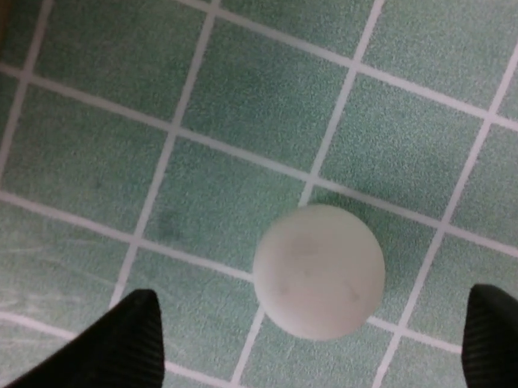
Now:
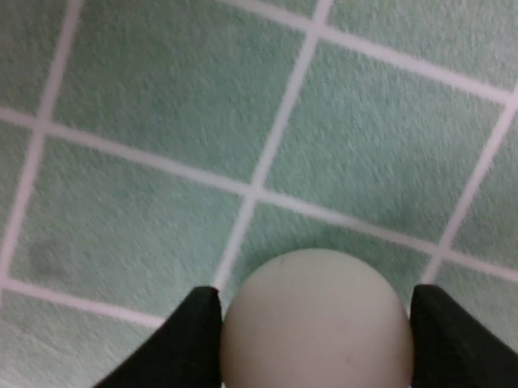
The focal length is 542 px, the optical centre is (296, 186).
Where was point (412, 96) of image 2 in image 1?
[421, 112]
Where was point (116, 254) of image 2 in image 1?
[215, 220]
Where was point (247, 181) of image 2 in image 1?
[308, 171]
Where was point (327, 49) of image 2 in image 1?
[363, 79]
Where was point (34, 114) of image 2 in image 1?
[169, 121]
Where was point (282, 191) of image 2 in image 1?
[331, 178]
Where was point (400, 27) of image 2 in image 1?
[411, 67]
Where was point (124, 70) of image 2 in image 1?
[229, 93]
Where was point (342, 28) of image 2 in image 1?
[372, 65]
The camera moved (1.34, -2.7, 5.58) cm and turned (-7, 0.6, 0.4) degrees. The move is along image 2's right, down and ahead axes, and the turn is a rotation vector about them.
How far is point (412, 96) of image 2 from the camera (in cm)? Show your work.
Same point in image 1: (421, 112)
Lens distortion: small
With the camera's turn undone = (421, 112) rotated by (7, -0.6, -0.4) degrees = (417, 42)
Parallax in y = 42 - 96 = -54 px
Pixels from centre = 42 - 186 = -144 px
Depth = (focal length · move down - pixels from centre · move ahead) / parallax = (542 · (-2.7) - (-144) · 5.58) / (-54) = (-1463.4 - (-803.52)) / (-54) = -659.88 / (-54) = 12.2 cm
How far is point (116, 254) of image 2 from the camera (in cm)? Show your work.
Same point in image 1: (215, 220)
Lens distortion: small
With the camera's turn undone = (215, 220) rotated by (7, -0.6, -0.4) degrees = (209, 154)
Parallax in y = 154 - 254 = -100 px
Pixels from centre = 154 - 186 = -32 px
Depth = (focal length · move down - pixels from centre · move ahead) / parallax = (542 · (-2.7) - (-32) · 5.58) / (-100) = (-1463.4 - (-178.56)) / (-100) = -1284.84 / (-100) = 12.8 cm
